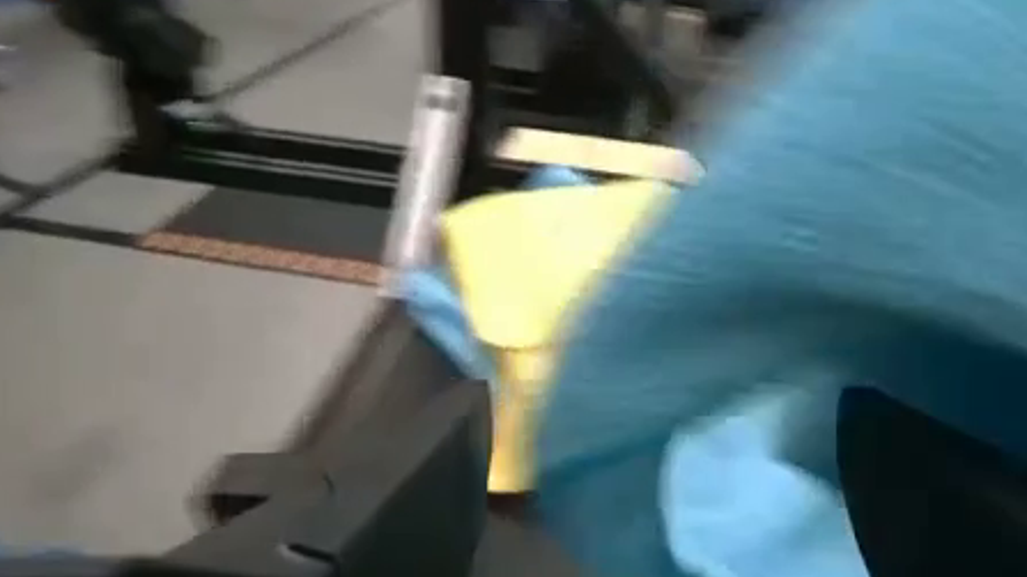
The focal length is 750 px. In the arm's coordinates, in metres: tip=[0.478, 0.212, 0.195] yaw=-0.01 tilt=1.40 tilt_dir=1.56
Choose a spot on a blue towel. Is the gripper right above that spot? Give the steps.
Blue towel: at (998, 228)
Going straight down, the gripper lands at: (674, 409)
Gap right in the picture ≈ 0.031 m
Gap up in the picture ≈ -0.014 m (measured in the arm's xy plane; from this camera angle, the point appears above the landing spot)
Picture right, in the arm's axes = (cos(yaw), sin(yaw)) = (cos(-0.01), sin(-0.01)) = (1.000, -0.010)
Picture up, in the arm's axes = (-sin(yaw), cos(yaw)) = (0.010, 1.000)
Move = gap right × picture right + gap up × picture up = 0.031 × (1.000, -0.010) + (-0.014) × (0.010, 1.000) = (0.031, -0.014) m
Goal = tip + move = (0.478, 0.212) + (0.031, -0.014) = (0.509, 0.198) m
Length of the move = √(0.031² + (-0.014)²) = 0.034 m
Lined up (within 0.02 m)? 0.034 ≥ 0.02, so no
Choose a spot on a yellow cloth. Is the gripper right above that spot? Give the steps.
Yellow cloth: at (534, 242)
Going straight down, the gripper lands at: (674, 409)
Gap right in the picture ≈ -0.049 m
Gap up in the picture ≈ 0.304 m
Picture right, in the arm's axes = (cos(yaw), sin(yaw)) = (cos(-0.01), sin(-0.01)) = (1.000, -0.010)
Picture up, in the arm's axes = (-sin(yaw), cos(yaw)) = (0.010, 1.000)
Move = gap right × picture right + gap up × picture up = -0.049 × (1.000, -0.010) + 0.304 × (0.010, 1.000) = (-0.046, 0.304) m
Goal = tip + move = (0.478, 0.212) + (-0.046, 0.304) = (0.432, 0.516) m
Length of the move = √((-0.046)² + 0.304²) = 0.307 m
Lined up (within 0.02 m)? 0.307 ≥ 0.02, so no
